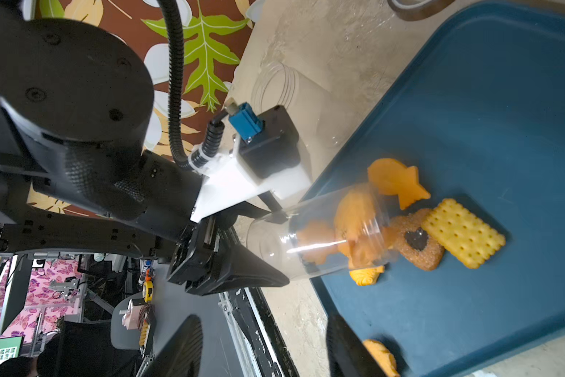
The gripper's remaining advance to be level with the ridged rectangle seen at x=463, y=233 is 10.0 centimetres.
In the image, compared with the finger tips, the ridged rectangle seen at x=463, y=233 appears higher.
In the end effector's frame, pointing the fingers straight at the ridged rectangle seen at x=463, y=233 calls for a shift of 16.2 centimetres right and 2.9 centimetres down.
